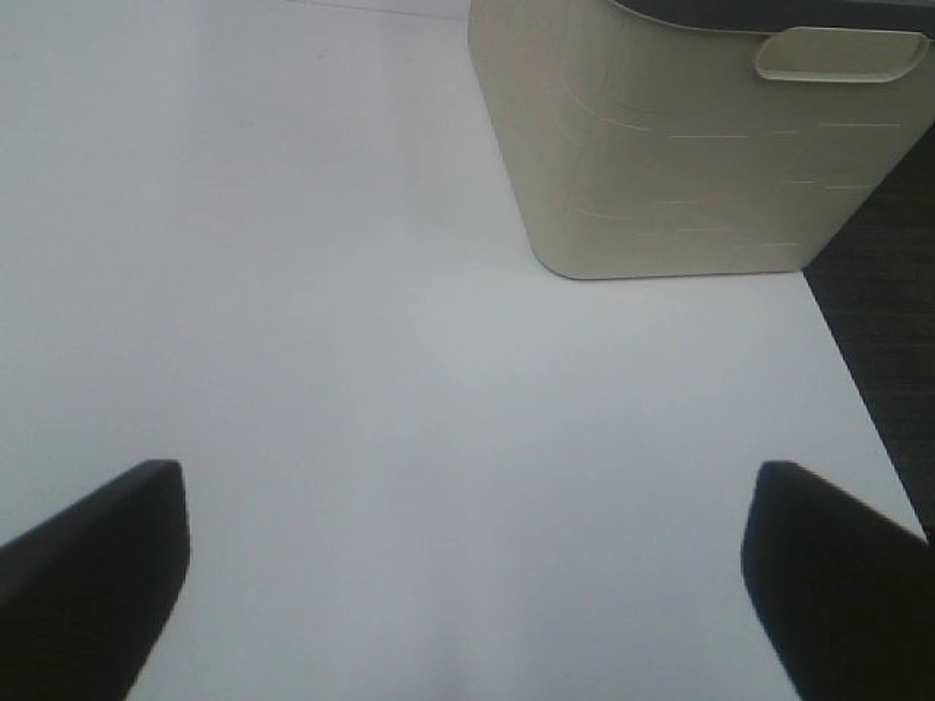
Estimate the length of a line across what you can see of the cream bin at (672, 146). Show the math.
Real span ≈ 27.2 cm
Edges: (497, 140), (916, 140)
Span in the image = 916 - 497 = 419 px
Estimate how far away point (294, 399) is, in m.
0.406
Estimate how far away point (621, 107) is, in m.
0.383
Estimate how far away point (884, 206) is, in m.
2.007
